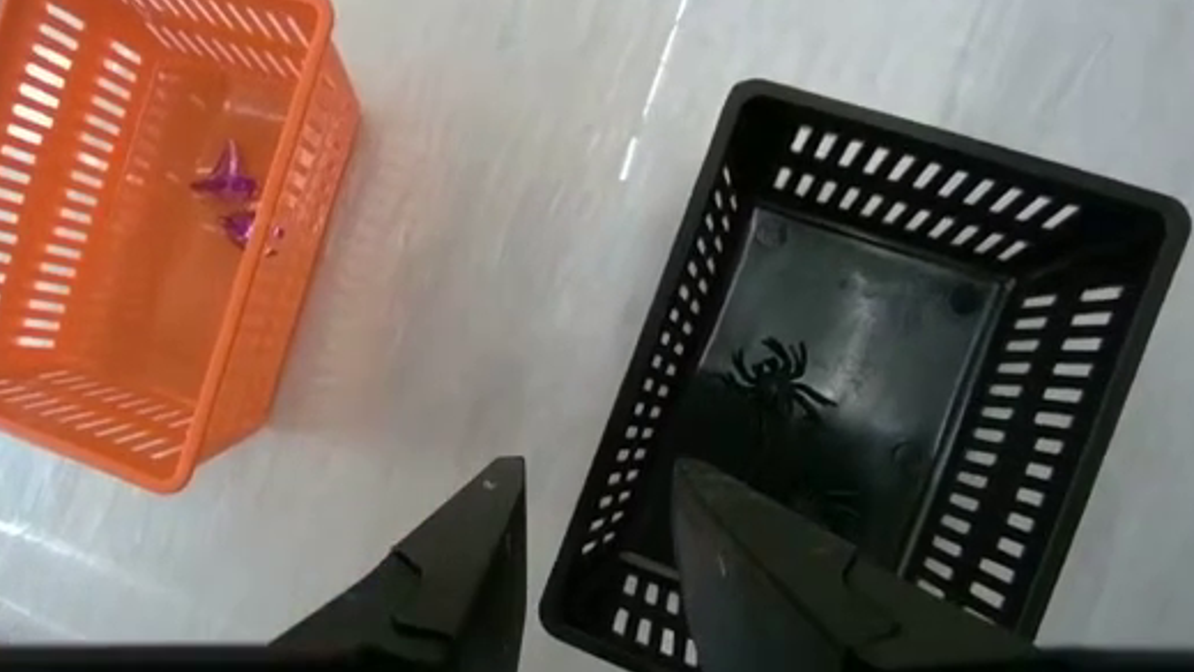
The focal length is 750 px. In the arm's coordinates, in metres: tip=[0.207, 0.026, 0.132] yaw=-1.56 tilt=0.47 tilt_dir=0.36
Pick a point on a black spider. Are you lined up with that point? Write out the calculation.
Black spider: pixel (783, 378)
Going straight down, the gripper lands at: (632, 461)
Offset right in the image: about 0.047 m
Offset up in the image: about 0.024 m
Image right, in the arm's axes = (cos(yaw), sin(yaw)) = (cos(-1.56), sin(-1.56)) = (0.011, -1.000)
Image up, in the arm's axes = (-sin(yaw), cos(yaw)) = (1.000, 0.011)
Move = offset right * image right + offset up * image up = 0.047 * (0.011, -1.000) + 0.024 * (1.000, 0.011) = (0.025, -0.047) m
New position = tip + move = (0.207, 0.026) + (0.025, -0.047) = (0.232, -0.021) m
Distance to move = sqrt(0.025^2 + (-0.047)^2) = 0.053 m
Lined up (within 0.02 m)? 0.053 >= 0.02, so no
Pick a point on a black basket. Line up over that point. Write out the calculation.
Black basket: pixel (896, 401)
Going straight down, the gripper lands at: (632, 461)
Offset right in the image: about 0.081 m
Offset up in the image: about 0.017 m
Image right, in the arm's axes = (cos(yaw), sin(yaw)) = (cos(-1.56), sin(-1.56)) = (0.011, -1.000)
Image up, in the arm's axes = (-sin(yaw), cos(yaw)) = (1.000, 0.011)
Move = offset right * image right + offset up * image up = 0.081 * (0.011, -1.000) + 0.017 * (1.000, 0.011) = (0.018, -0.081) m
New position = tip + move = (0.207, 0.026) + (0.018, -0.081) = (0.225, -0.055) m
Distance to move = sqrt(0.018^2 + (-0.081)^2) = 0.083 m
Lined up before moving (within 0.02 m)? 0.083 >= 0.02, so no
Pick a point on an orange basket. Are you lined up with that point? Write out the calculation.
Orange basket: pixel (113, 215)
Going straight down, the gripper lands at: (632, 461)
Offset right in the image: about -0.197 m
Offset up in the image: about 0.091 m
Image right, in the arm's axes = (cos(yaw), sin(yaw)) = (cos(-1.56), sin(-1.56)) = (0.011, -1.000)
Image up, in the arm's axes = (-sin(yaw), cos(yaw)) = (1.000, 0.011)
Move = offset right * image right + offset up * image up = -0.197 * (0.011, -1.000) + 0.091 * (1.000, 0.011) = (0.089, 0.198) m
New position = tip + move = (0.207, 0.026) + (0.089, 0.198) = (0.296, 0.224) m
Distance to move = sqrt(0.089^2 + 0.198^2) = 0.217 m
Lined up (within 0.02 m)? 0.217 >= 0.02, so no
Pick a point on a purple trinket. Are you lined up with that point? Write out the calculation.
Purple trinket: pixel (228, 182)
Going straight down, the gripper lands at: (632, 461)
Offset right in the image: about -0.145 m
Offset up in the image: about 0.099 m
Image right, in the arm's axes = (cos(yaw), sin(yaw)) = (cos(-1.56), sin(-1.56)) = (0.011, -1.000)
Image up, in the arm's axes = (-sin(yaw), cos(yaw)) = (1.000, 0.011)
Move = offset right * image right + offset up * image up = -0.145 * (0.011, -1.000) + 0.099 * (1.000, 0.011) = (0.097, 0.146) m
New position = tip + move = (0.207, 0.026) + (0.097, 0.146) = (0.304, 0.172) m
Distance to move = sqrt(0.097^2 + 0.146^2) = 0.175 m
Lined up (within 0.02 m)? 0.175 >= 0.02, so no
